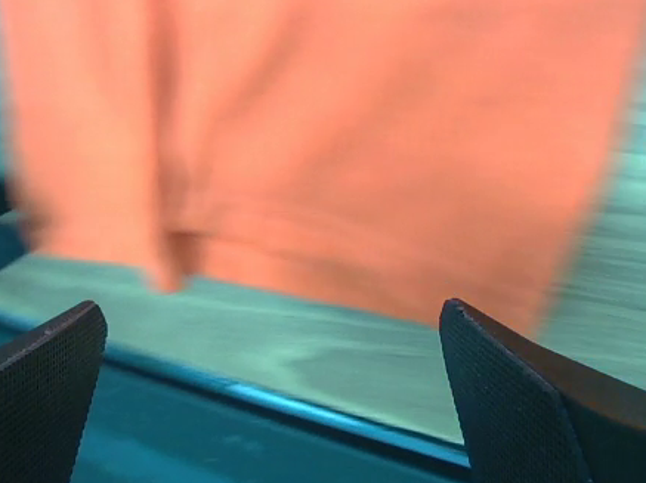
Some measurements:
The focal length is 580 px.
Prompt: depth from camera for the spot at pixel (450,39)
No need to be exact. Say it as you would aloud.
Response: Sixteen centimetres.

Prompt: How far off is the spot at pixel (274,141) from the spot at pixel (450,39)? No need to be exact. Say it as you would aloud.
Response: Six centimetres.

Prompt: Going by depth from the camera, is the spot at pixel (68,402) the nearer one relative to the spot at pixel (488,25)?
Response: Yep.

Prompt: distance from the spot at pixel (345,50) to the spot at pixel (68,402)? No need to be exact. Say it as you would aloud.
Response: Twelve centimetres.

